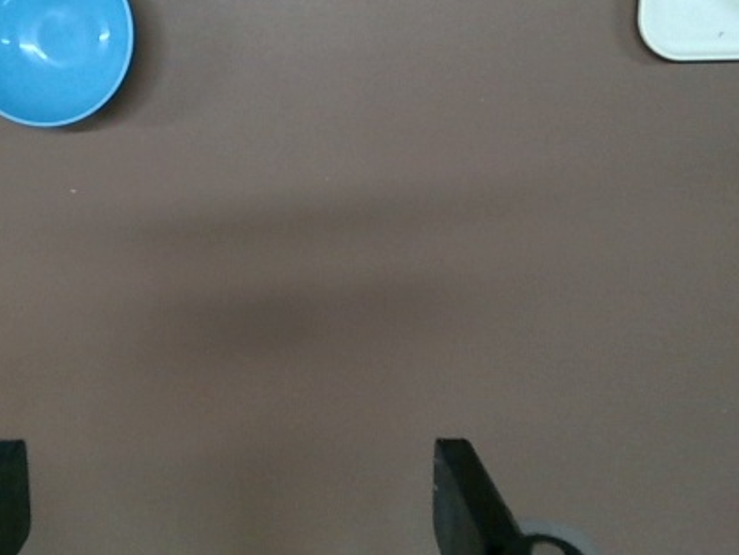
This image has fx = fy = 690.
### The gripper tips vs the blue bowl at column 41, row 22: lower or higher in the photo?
Lower.

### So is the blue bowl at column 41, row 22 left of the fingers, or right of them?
Left.

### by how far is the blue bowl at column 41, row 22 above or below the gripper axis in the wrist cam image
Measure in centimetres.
Up: 16.0 cm.

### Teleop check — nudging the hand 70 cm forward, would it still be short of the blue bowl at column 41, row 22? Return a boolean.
False

